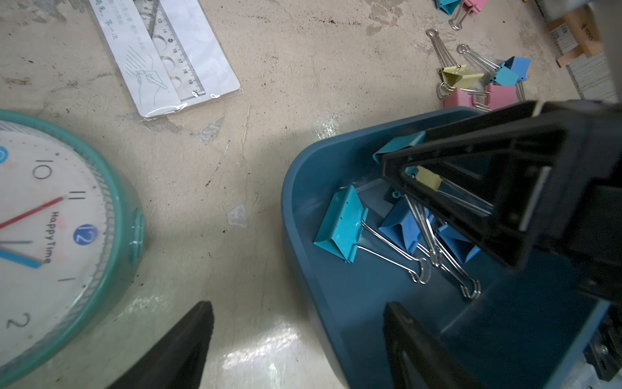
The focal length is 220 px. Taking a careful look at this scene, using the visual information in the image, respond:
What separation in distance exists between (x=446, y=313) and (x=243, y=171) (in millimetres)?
214

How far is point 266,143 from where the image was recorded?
7.26 inches

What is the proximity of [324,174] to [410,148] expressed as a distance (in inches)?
2.31

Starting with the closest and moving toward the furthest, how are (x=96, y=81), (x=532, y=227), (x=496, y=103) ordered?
(x=532, y=227), (x=96, y=81), (x=496, y=103)

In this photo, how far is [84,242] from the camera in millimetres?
105

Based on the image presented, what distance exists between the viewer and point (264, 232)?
0.550ft

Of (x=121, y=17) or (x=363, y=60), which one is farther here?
(x=363, y=60)

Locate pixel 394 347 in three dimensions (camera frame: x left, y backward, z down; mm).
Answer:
(-36, -87, 59)

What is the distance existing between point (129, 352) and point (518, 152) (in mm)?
229

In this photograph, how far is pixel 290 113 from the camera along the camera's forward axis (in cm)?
19.9

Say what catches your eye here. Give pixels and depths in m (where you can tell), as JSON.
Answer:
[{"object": "binder clips", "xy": [339, 224], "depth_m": 0.168}, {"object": "storage box", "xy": [295, 188]}]

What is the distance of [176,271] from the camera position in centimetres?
14.3

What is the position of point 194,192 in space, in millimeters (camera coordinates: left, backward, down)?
(80, -158, 1)

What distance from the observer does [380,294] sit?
0.184m

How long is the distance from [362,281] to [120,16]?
0.878 ft

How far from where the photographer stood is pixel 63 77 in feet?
0.481

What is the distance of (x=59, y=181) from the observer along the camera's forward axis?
0.110 meters

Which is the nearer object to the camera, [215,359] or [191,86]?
[215,359]
